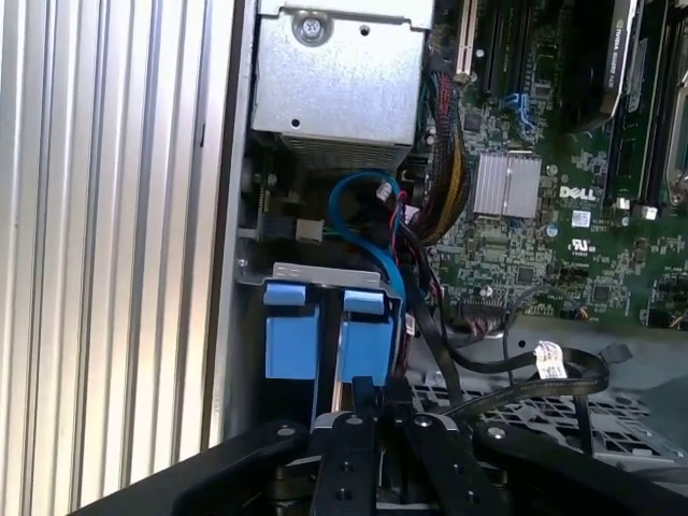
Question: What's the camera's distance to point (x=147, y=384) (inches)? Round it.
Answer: 13 in

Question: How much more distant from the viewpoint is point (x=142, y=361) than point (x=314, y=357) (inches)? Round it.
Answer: 6 in

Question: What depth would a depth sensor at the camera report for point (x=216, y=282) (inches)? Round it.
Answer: 6 in

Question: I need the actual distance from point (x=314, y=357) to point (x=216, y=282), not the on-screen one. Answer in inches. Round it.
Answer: 2 in

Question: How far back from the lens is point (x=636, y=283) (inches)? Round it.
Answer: 12 in

